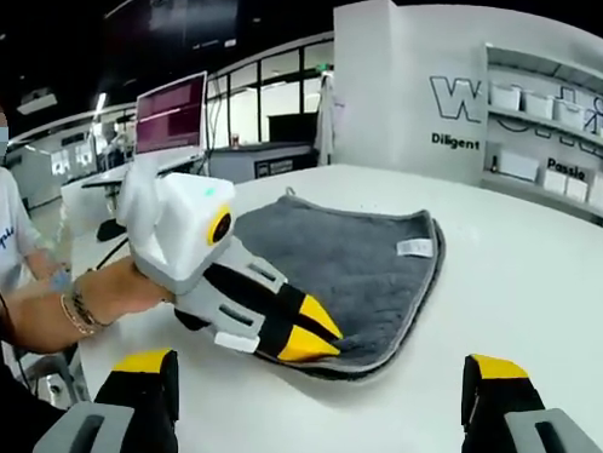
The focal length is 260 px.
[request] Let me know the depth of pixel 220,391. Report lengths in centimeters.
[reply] Looks like 15.7 cm.
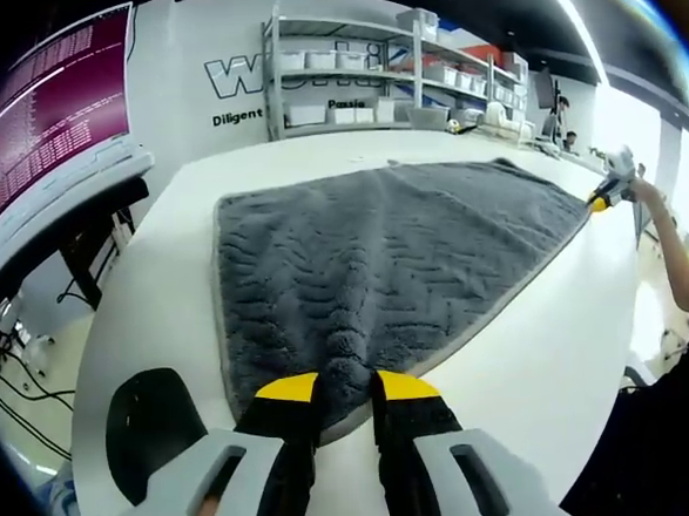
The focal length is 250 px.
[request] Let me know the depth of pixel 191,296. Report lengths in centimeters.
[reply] Looks like 17.7 cm.
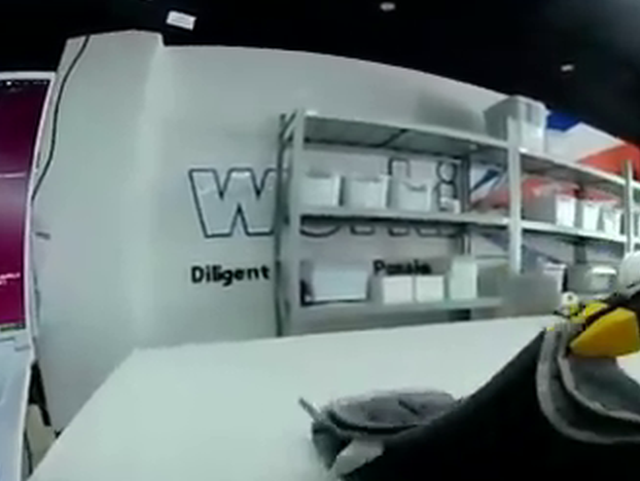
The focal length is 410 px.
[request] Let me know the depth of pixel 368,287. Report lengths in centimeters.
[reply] Looks like 269.2 cm.
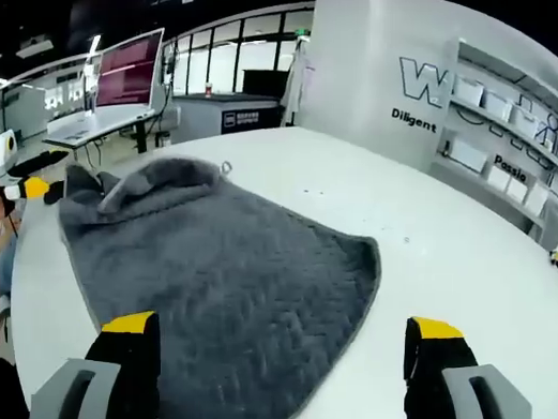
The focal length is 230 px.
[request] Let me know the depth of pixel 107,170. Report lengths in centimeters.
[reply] Looks like 48.3 cm.
